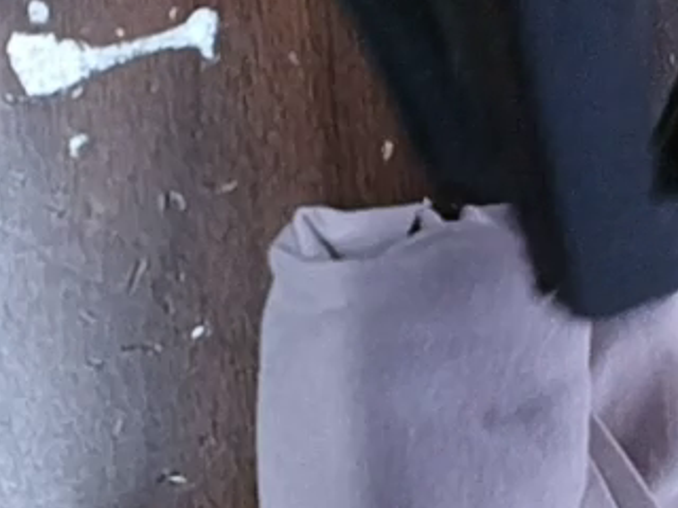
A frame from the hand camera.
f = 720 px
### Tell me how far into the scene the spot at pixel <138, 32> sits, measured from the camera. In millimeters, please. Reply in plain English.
Close to 102 mm.

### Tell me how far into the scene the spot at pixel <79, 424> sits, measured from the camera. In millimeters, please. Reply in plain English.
Close to 97 mm.

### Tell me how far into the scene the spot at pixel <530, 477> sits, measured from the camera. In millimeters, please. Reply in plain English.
Close to 75 mm.

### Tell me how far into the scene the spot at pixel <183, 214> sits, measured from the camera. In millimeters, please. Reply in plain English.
Close to 101 mm.

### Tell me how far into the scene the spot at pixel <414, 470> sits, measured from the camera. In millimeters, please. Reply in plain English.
Close to 73 mm.

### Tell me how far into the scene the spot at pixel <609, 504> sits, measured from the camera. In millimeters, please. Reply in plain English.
Close to 101 mm.

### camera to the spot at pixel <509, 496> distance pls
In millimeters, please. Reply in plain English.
About 74 mm.

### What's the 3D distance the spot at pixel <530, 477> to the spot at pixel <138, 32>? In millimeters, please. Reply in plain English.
Roughly 81 mm.

